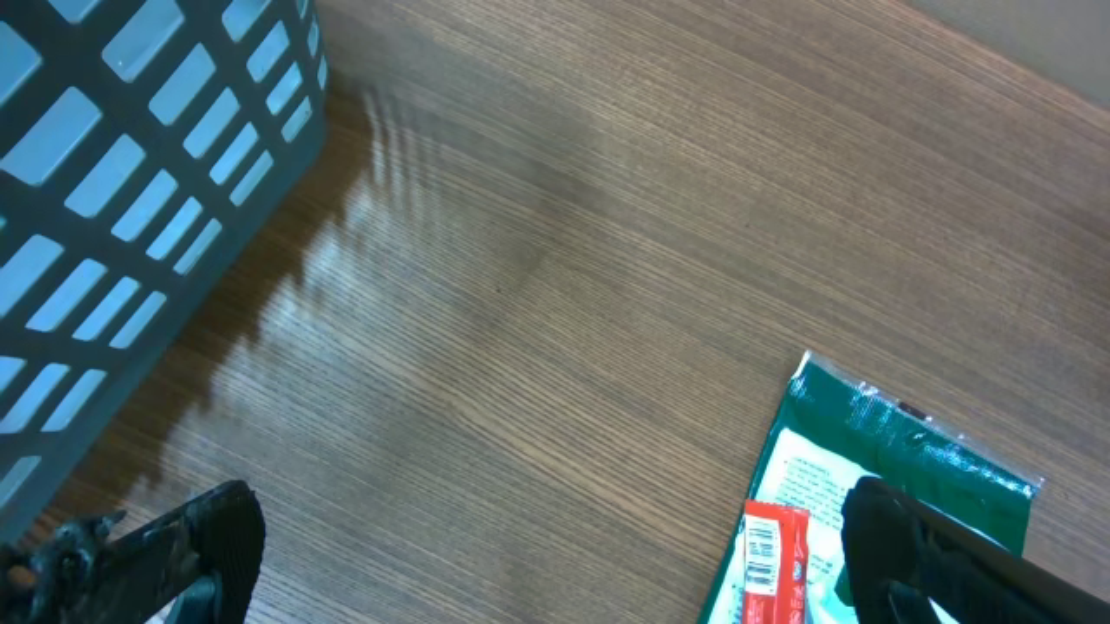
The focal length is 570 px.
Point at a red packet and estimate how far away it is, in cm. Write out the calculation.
Position in the image: (776, 548)
Edges: (745, 562), (808, 563)
Span in pixels = √((808 - 745)² + (563 - 562)²) = 63 px
Real span ≈ 3.1 cm
Distance = focal length × real span / span in pixels = 570 × 3.1 / 63 = 28.0 cm
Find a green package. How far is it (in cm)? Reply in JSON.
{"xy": [850, 434], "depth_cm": 29.3}
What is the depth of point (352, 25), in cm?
33.3
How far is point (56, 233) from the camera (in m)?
0.16
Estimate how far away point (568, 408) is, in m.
0.28
